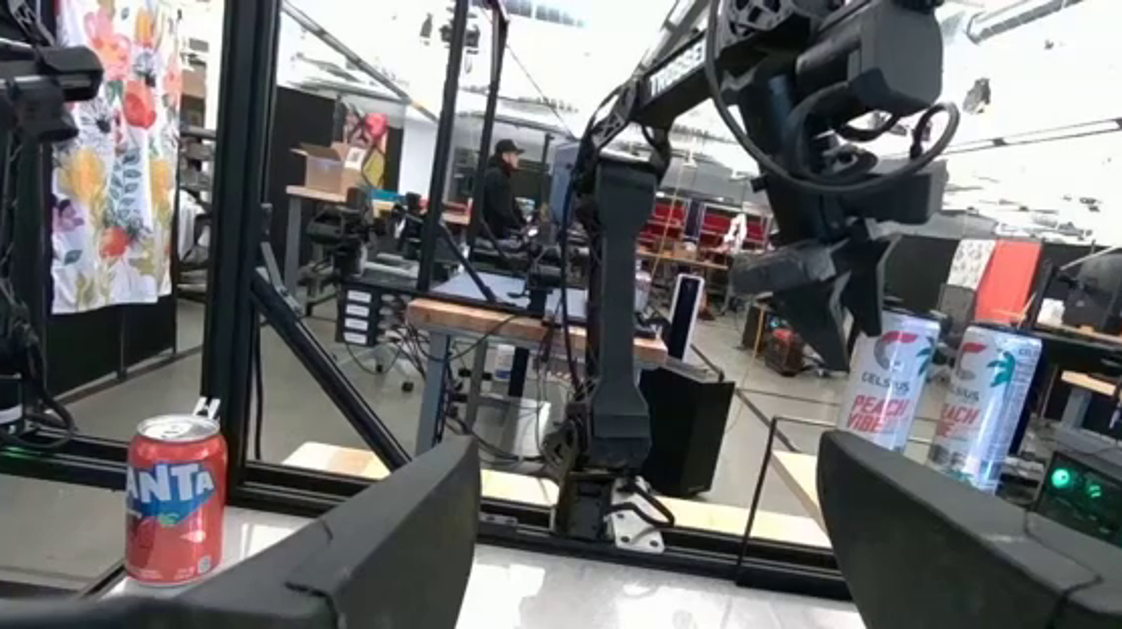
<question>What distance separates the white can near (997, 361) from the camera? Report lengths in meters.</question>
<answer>Around 0.530 meters.</answer>
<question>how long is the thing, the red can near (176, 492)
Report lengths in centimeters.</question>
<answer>Around 12.4 centimeters.</answer>
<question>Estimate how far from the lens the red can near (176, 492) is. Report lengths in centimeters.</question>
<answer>Around 47.2 centimeters.</answer>
